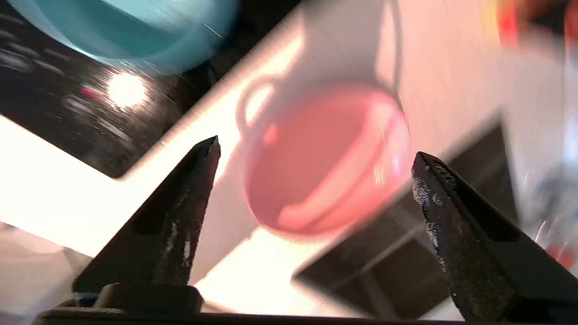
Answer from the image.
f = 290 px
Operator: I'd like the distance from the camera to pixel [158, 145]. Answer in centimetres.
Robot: 27.6 cm
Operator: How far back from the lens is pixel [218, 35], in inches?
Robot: 9.6 in
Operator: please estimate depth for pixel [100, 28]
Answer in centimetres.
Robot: 20.7 cm
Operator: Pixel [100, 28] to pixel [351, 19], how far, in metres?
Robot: 0.208 m
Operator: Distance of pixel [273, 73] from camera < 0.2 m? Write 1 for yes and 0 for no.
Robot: 0
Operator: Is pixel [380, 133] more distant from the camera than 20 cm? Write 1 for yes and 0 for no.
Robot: 1
